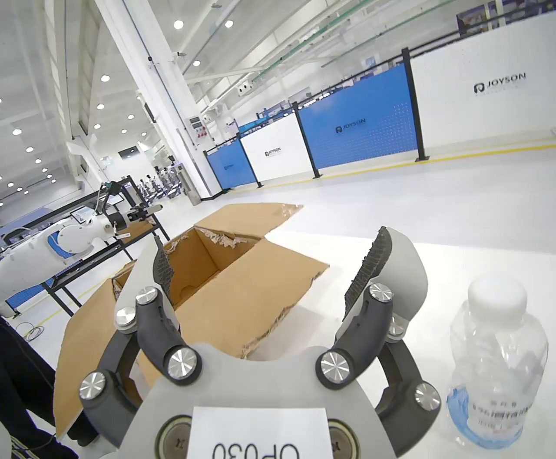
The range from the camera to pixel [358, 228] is 1.7 metres.
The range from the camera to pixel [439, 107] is 2.0 metres.
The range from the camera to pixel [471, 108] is 1.9 metres.
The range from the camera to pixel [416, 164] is 2.4 metres.
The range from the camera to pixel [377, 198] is 2.0 metres.
